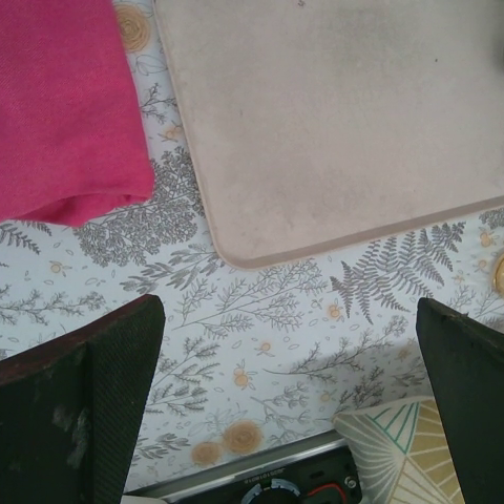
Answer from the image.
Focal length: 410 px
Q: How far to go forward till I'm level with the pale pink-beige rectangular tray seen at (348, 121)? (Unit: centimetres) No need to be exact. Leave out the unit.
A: 27
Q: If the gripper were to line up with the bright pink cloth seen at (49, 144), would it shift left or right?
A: left
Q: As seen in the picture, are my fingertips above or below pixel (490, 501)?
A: above
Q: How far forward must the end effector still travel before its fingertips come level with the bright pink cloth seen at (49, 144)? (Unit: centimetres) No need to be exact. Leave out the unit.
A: 18
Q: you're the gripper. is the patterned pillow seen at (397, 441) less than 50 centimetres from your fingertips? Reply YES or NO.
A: YES
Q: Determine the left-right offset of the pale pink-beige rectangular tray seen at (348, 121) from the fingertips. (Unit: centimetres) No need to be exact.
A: 6 right
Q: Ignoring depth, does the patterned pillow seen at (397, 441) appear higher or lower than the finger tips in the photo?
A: lower
